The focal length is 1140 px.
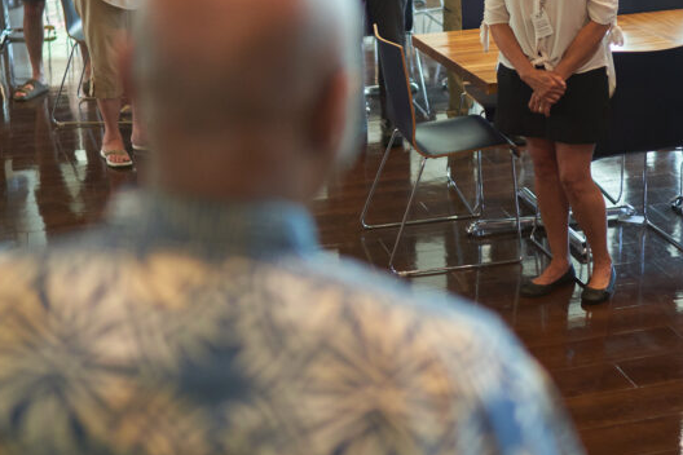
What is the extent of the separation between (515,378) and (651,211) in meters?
4.45

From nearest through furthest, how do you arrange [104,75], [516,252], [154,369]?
[154,369], [516,252], [104,75]

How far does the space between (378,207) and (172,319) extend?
14.6ft

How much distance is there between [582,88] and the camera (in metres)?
3.81

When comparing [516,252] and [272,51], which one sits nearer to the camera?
[272,51]

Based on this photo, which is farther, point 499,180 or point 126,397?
point 499,180

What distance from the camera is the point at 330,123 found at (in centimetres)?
85

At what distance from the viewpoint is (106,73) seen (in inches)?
221

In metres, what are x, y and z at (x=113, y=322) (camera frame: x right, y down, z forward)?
(-0.15, 0.06, 0.79)

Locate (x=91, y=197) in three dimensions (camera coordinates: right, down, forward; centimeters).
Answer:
(-117, -15, 540)

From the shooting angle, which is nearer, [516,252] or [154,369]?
[154,369]

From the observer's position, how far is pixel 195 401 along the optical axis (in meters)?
0.78

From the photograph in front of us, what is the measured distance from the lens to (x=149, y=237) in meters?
0.81

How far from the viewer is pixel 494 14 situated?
153 inches

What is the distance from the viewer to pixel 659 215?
16.5 ft

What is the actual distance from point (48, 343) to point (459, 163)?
5.03 m

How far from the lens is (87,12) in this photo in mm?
5455

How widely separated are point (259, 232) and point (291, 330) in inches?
2.9

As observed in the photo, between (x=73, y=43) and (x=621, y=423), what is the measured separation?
4406 millimetres

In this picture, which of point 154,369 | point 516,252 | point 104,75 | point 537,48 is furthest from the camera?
point 104,75

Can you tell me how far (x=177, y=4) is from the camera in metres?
0.81

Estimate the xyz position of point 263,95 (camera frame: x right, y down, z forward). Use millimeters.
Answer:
(-55, -94, 806)

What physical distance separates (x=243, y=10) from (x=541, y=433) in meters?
0.37
